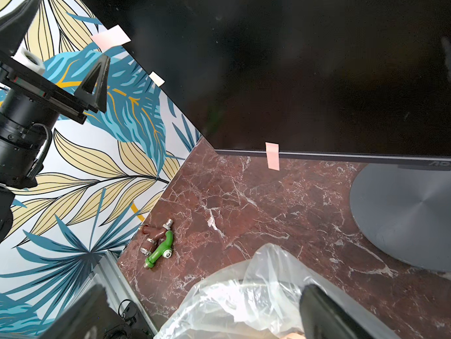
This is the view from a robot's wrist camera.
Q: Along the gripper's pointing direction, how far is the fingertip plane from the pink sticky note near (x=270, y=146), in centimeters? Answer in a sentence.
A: To be level with the pink sticky note near (x=270, y=146), the gripper must still advance 26.0 centimeters.
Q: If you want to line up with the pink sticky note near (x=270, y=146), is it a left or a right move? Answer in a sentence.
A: Relative to the end effector, the pink sticky note near (x=270, y=146) falls on the right.
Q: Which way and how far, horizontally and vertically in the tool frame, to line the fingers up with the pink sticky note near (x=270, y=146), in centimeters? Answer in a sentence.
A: The alignment correction needed for the pink sticky note near (x=270, y=146) in the end effector's frame is 10.3 centimeters to the right and 3.7 centimeters down.
